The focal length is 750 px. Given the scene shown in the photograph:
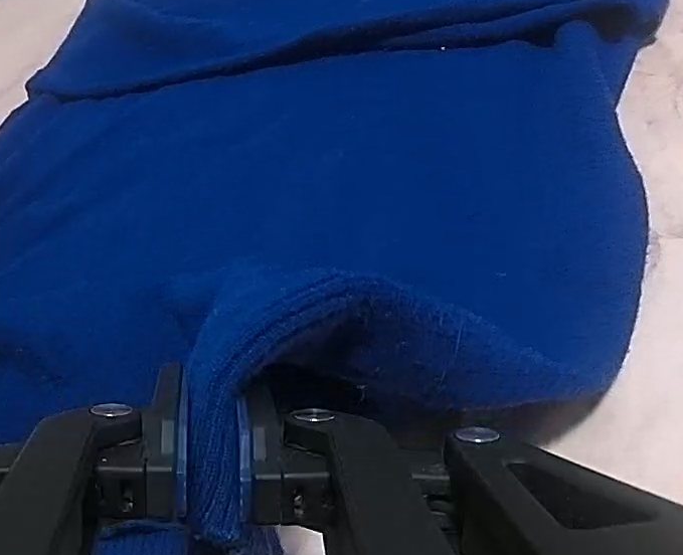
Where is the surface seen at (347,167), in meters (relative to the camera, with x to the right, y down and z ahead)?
(0.003, -0.047, 0.325)

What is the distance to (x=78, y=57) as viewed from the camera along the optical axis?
504 mm

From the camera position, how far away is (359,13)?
0.421 metres

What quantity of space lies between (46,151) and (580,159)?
1.008ft

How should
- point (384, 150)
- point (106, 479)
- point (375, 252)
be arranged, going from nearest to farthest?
point (106, 479) < point (375, 252) < point (384, 150)

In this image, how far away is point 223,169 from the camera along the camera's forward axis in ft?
1.155

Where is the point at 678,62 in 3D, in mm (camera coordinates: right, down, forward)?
(161, -94, 317)

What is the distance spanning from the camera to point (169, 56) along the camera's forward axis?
0.461m

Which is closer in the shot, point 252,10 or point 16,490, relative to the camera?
point 16,490

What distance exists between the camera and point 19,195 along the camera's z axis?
38.8cm

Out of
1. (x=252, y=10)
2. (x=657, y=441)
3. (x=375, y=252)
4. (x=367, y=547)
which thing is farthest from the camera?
(x=252, y=10)

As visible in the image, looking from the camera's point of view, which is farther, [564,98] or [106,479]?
[564,98]

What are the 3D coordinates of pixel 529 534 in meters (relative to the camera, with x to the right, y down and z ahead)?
(0.019, 0.026, 0.071)

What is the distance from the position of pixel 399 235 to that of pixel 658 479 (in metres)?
0.133

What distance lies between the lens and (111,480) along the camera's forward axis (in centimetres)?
9.1

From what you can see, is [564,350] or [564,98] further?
[564,98]

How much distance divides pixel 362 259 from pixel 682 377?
0.122 m

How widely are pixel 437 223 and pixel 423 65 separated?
5.02 inches

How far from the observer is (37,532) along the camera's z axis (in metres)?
0.065

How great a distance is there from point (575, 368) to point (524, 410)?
20mm

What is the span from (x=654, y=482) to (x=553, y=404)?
41 millimetres

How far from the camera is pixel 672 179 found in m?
0.267

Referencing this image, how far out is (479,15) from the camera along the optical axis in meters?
0.373
